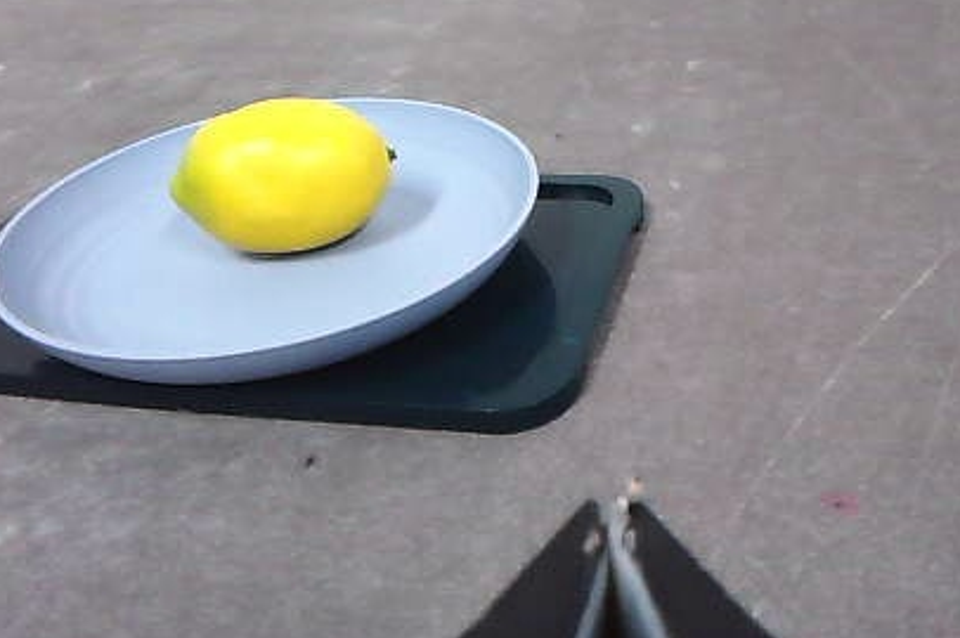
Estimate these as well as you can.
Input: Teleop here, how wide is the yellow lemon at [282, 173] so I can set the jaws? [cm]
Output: About 7.7 cm, judging by the image.
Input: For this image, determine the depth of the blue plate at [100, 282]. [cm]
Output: I'd say 40.1 cm.
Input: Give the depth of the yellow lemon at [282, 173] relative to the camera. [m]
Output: The depth is 0.381 m.
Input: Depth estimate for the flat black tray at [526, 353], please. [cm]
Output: It's 35.3 cm away.
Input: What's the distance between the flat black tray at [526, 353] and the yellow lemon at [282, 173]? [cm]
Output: approx 11.3 cm
